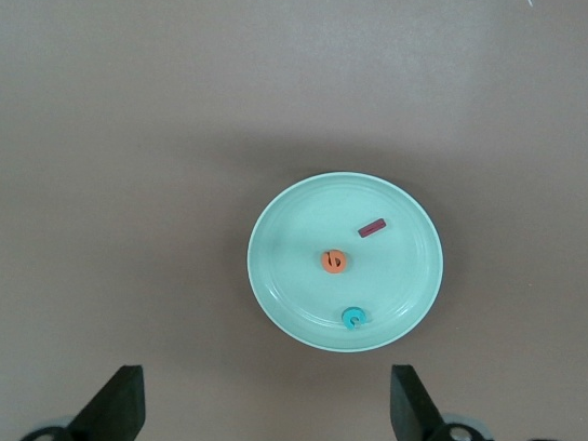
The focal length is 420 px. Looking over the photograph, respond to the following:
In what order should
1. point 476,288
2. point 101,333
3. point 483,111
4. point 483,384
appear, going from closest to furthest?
point 483,111 → point 476,288 → point 483,384 → point 101,333

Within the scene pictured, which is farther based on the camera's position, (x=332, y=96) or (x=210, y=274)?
(x=210, y=274)

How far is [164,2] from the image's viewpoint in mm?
396

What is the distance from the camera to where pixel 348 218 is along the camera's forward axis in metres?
0.431

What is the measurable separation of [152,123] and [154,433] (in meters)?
0.406

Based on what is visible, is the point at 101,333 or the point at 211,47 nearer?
the point at 211,47

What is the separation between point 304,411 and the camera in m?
0.516

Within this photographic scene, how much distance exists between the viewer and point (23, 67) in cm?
43.1

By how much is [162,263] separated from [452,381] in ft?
1.172

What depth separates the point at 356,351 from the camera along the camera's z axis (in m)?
0.450

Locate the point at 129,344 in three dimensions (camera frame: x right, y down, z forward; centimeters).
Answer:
(-20.4, 15.3, 51.8)

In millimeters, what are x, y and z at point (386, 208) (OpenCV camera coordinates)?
(93, -13, 422)

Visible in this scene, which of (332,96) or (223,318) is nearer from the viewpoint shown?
(332,96)

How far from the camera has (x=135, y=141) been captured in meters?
0.440

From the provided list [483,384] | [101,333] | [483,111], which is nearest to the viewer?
[483,111]

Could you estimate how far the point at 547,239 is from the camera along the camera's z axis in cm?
41.8

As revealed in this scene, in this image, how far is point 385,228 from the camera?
43.0 cm

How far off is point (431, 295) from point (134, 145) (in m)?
0.345

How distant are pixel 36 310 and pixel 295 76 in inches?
16.78

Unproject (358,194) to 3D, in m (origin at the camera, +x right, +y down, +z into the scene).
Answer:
(0.065, -0.027, 0.421)

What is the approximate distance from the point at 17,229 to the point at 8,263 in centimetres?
4.9

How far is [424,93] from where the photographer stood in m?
0.392

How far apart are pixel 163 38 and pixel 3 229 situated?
299 millimetres
